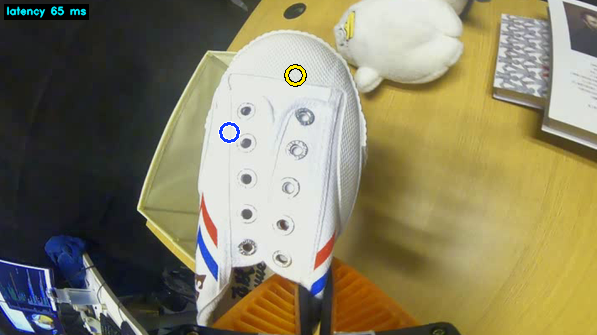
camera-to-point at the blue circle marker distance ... 115 mm
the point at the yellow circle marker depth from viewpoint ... 111 mm
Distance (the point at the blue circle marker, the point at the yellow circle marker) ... 40 mm
